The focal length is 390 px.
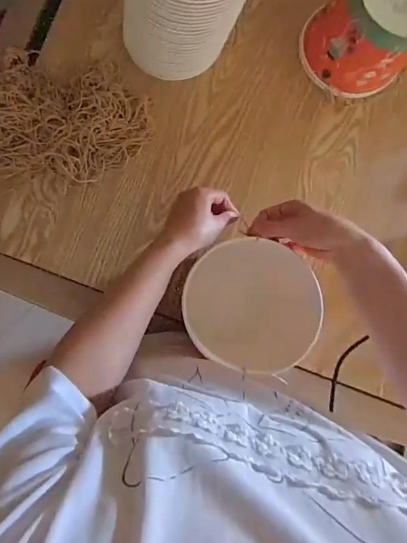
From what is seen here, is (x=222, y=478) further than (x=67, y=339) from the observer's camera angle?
No

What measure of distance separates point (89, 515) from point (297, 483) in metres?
0.145

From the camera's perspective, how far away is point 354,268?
472 millimetres

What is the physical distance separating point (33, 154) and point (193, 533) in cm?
48.5

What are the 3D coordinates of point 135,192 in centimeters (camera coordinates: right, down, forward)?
(-10.9, -12.7, 59.1)

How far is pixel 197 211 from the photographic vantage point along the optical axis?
465 mm

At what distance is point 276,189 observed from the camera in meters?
0.640

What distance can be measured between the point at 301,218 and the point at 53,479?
1.209ft

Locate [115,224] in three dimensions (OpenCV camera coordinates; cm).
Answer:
(-14.0, -7.8, 59.0)

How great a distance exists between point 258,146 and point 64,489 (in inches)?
21.05

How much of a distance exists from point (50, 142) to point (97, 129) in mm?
71

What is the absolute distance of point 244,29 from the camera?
62.5cm

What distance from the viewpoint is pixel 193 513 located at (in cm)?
25.7

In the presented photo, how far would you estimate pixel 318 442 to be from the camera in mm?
354

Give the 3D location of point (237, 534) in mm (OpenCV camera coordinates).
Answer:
(14, 146, 258)

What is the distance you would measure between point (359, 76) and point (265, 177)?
19.3 centimetres

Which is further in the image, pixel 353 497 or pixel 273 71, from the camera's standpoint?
pixel 273 71

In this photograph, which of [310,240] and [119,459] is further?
[310,240]

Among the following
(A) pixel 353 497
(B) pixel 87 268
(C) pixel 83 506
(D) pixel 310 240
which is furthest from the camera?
(B) pixel 87 268

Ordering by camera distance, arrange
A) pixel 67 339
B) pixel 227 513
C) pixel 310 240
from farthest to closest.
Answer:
pixel 310 240 → pixel 67 339 → pixel 227 513

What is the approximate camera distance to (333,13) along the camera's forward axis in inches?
22.08

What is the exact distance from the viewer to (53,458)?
0.922 ft

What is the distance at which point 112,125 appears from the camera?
1.786ft
